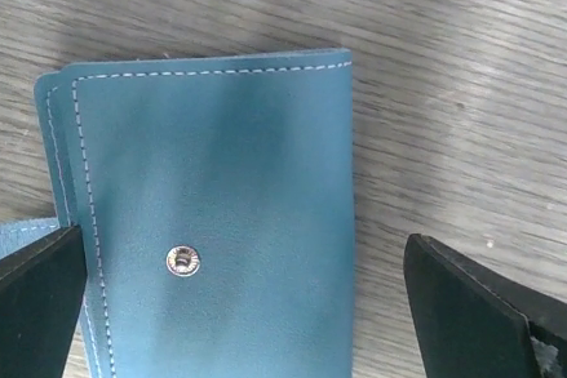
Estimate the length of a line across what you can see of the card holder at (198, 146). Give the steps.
True span ≈ 7.0 cm
Edge pixels: (85, 249), (353, 234)
Span in pixels = √((353 − 85)² + (249 − 234)²) = 268 px
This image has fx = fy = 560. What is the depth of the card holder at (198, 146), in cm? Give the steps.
Distance from the camera = focal length × true span ÷ span in pixels = 560 × 7.0 ÷ 268 = 14.6 cm
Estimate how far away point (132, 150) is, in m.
0.136
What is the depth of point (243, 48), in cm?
14.8
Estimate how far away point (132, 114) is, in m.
0.134
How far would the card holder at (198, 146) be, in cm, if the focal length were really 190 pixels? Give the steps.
Distance from the camera = focal length × true span ÷ span in pixels = 190 × 7.0 ÷ 268 = 5.0 cm
